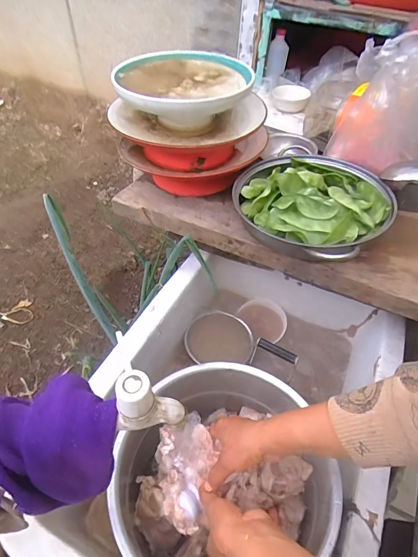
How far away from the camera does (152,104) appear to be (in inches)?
21.95

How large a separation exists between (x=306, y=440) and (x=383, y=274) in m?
0.314

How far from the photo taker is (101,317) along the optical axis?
2.590ft

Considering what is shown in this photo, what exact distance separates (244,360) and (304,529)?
276mm

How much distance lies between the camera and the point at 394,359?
571 mm

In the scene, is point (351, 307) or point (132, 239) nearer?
point (351, 307)

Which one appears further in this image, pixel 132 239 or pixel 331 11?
pixel 132 239

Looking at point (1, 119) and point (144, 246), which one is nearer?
point (144, 246)

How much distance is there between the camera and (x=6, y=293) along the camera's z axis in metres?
1.450

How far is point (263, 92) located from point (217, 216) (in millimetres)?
656

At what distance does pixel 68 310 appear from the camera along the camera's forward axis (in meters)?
1.402

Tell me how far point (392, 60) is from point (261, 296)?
472 mm

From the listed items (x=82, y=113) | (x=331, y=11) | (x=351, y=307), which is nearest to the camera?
(x=351, y=307)

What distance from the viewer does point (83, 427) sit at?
25.9 cm

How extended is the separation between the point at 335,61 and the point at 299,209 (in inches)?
29.83

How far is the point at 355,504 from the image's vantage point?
1.426 feet

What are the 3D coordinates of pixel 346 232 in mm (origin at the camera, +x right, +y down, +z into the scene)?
(216, -73, 556)

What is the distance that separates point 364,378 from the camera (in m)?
0.627

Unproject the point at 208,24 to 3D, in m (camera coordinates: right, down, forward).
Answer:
(-0.001, -1.159, 1.608)

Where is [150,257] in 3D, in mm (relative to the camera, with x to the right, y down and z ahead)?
(-274, -99, 1647)

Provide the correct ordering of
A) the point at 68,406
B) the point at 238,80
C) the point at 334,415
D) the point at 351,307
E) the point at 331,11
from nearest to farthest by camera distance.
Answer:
the point at 68,406, the point at 334,415, the point at 238,80, the point at 351,307, the point at 331,11

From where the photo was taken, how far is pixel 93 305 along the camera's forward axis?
2.536 feet

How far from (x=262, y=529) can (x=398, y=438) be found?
0.165 metres
